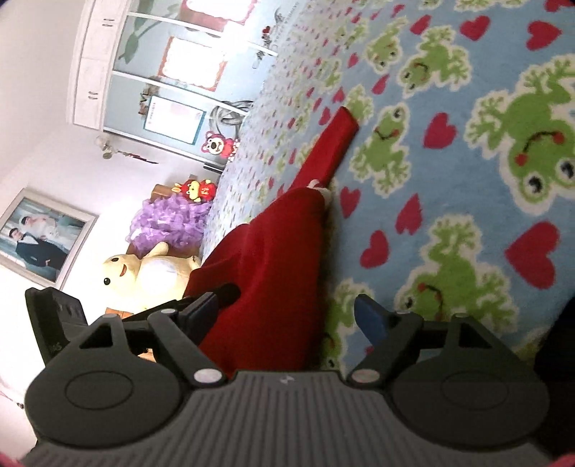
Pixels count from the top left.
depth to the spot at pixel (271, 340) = 0.19 meters
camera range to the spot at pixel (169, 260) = 1.39 meters
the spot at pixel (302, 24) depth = 0.94 meters
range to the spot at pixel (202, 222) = 1.89 meters
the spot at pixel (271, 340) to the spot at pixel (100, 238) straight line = 2.08 meters
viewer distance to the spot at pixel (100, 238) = 1.68 meters
